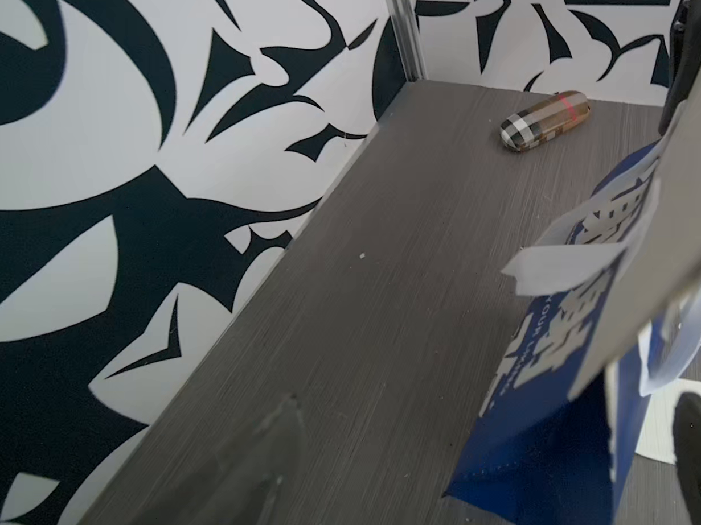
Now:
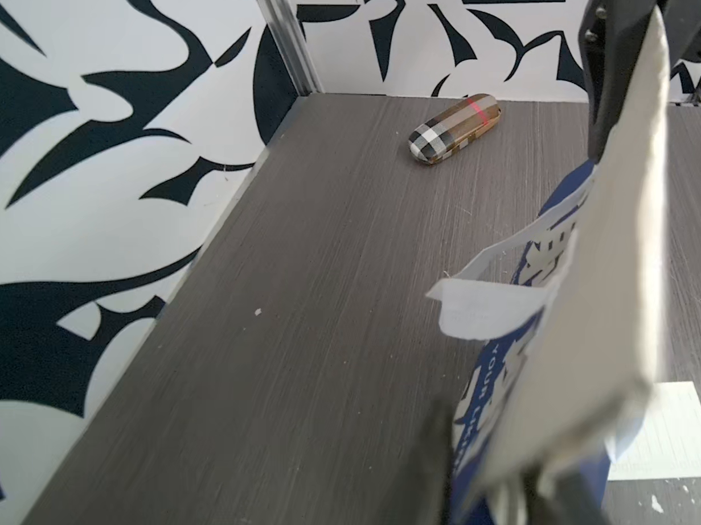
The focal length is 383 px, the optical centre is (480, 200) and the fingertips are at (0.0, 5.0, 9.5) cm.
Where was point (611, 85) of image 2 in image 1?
[688, 56]
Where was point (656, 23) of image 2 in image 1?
out of view
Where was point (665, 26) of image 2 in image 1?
out of view
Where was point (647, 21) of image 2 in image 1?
out of view
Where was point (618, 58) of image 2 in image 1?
[696, 37]
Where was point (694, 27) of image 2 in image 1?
out of view
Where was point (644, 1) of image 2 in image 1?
out of view
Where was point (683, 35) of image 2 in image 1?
out of view
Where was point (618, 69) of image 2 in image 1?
[695, 46]
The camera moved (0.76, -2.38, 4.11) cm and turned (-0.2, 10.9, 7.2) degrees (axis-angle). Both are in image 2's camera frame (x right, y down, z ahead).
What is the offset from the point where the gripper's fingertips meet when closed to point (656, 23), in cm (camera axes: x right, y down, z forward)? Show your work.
Same point in image 1: out of view, so can't triangulate
Estimated depth ≈ 13.9 cm
Right of the camera ≈ 6.4 cm
Down from the camera ≈ -6.0 cm
From the fingertips = (right, down, depth) - fingertips = (6.4, -6.0, 13.9) - (0.0, 5.0, 9.5) = (6.4, -11.0, 4.4) cm
Is that point where the fingertips would close? no
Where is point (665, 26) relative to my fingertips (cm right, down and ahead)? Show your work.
Same point in image 1: out of view, so can't triangulate
Estimated depth ≈ 14.8 cm
Right of the camera ≈ 7.2 cm
Down from the camera ≈ -6.3 cm
From the fingertips = (right, down, depth) - fingertips = (7.2, -6.3, 14.8) - (0.0, 5.0, 9.5) = (7.2, -11.3, 5.3) cm
Is that point where the fingertips would close? no
